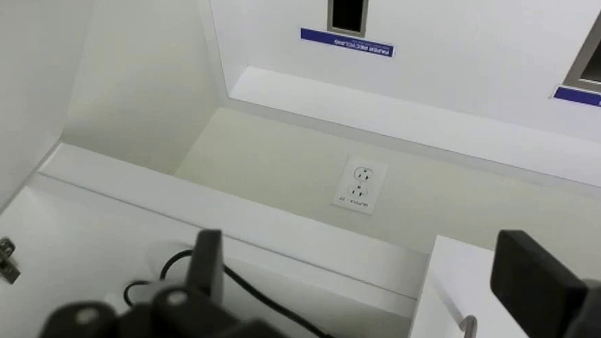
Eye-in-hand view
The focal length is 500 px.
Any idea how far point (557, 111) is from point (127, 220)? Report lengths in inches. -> 30.5 in.
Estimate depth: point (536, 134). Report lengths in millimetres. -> 973 mm.
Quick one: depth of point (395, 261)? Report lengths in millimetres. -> 464 mm.
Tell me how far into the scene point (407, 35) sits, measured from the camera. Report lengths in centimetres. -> 91.1 cm.
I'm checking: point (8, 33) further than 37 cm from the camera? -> Yes.
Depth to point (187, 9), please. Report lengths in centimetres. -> 84.8 cm.
